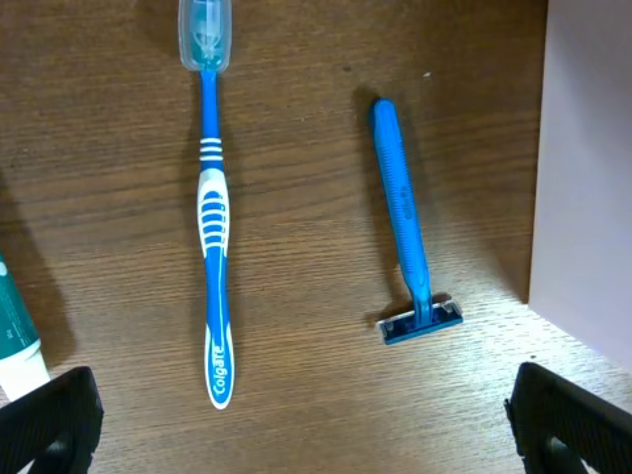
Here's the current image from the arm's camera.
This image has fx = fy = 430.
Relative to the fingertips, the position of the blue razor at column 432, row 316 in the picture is higher.
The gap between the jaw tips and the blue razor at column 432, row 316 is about 12.9 centimetres.
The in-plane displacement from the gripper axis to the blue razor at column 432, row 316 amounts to 6.1 centimetres to the right and 5.4 centimetres down.
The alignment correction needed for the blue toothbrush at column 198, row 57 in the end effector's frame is 4.0 centimetres to the left and 6.3 centimetres up.
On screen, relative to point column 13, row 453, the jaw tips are higher.
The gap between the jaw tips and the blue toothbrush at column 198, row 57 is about 12.3 centimetres.
